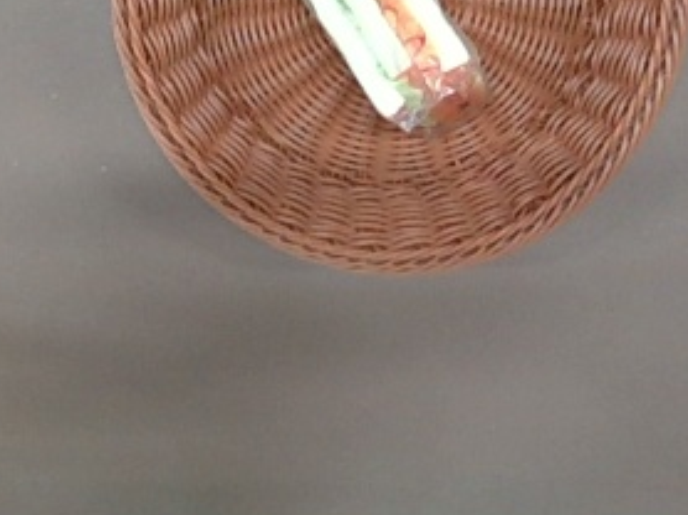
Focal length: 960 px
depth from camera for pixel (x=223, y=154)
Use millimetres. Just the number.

529

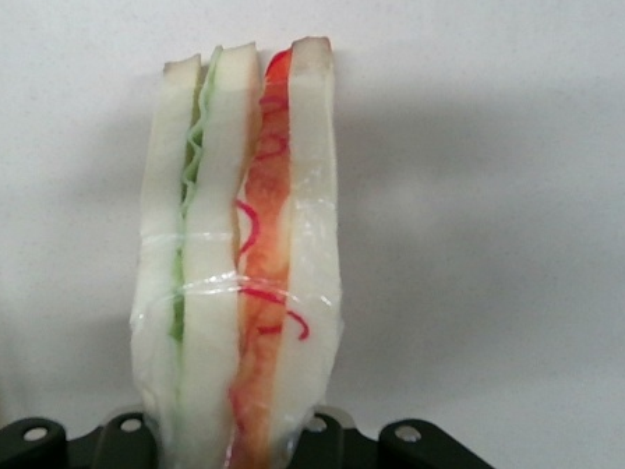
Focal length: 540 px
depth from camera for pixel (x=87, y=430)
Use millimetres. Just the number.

218

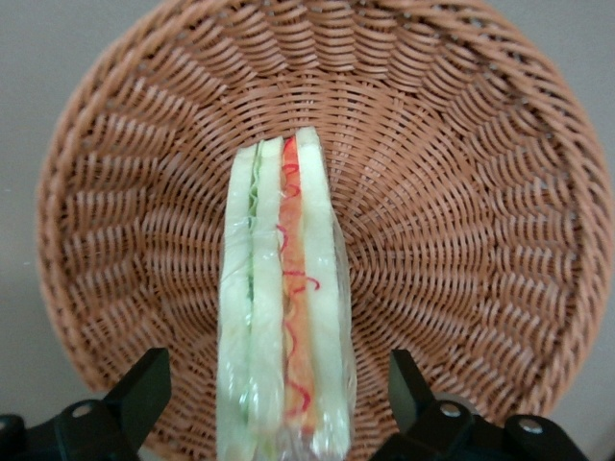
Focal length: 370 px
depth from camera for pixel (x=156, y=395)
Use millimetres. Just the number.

136

